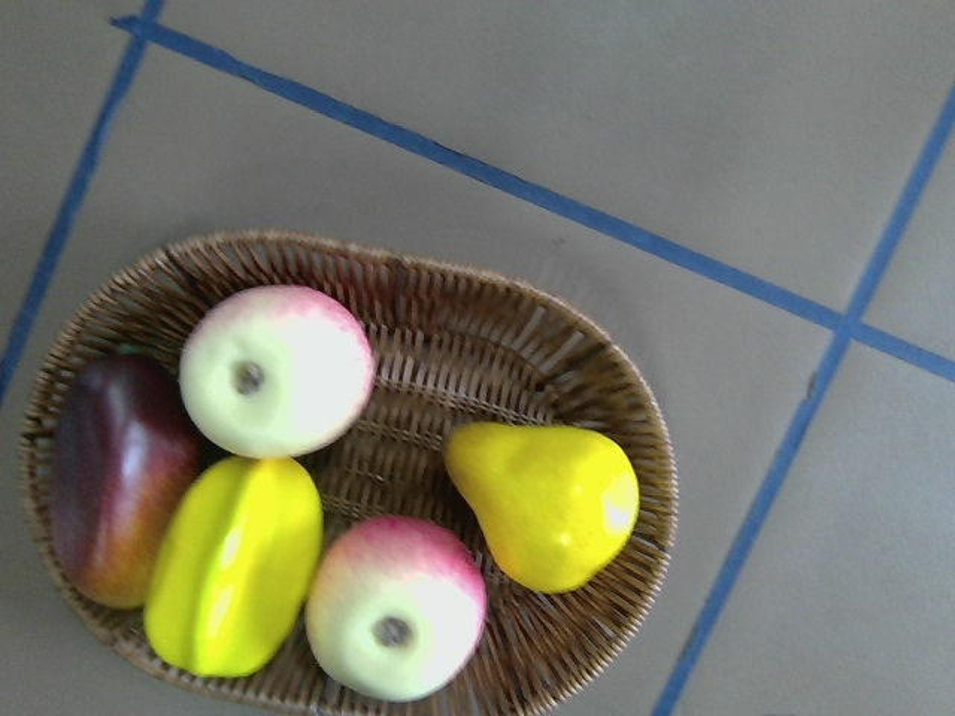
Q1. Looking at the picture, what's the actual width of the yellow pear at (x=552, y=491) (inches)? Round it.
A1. ~3 in

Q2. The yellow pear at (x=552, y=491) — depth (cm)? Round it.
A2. ~28 cm

